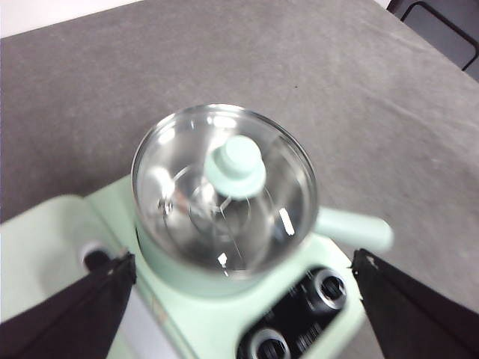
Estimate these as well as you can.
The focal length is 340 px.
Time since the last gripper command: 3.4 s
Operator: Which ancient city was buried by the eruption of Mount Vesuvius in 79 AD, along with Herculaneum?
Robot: Pompeii
Operator: Give the horizontal offset in the image from the fingertips to the point at (173, 274). A rough figure will do.
Robot: left 6 centimetres
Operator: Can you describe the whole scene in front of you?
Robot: I see a mint-green pot with a handle and a shiny, see-through-looking lid topped by a mint-green knob, sitting on a mint-green base with a black panel. The base rests on a plain grey-brown surface. Two dark, blurry gripper fingers show at the lower edges of the view.
Operator: Depth to the point at (173, 274), please. A rough figure will do.
Robot: about 27 centimetres
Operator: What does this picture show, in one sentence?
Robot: It shows a mint-green pot with a shiny lid on a mint-green base, viewed from above between two dark gripper fingers.
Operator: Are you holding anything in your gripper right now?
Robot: No, my gripper doesn't appear to be holding anything.
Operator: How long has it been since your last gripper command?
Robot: It has been 3.4 seconds since my last gripper command.
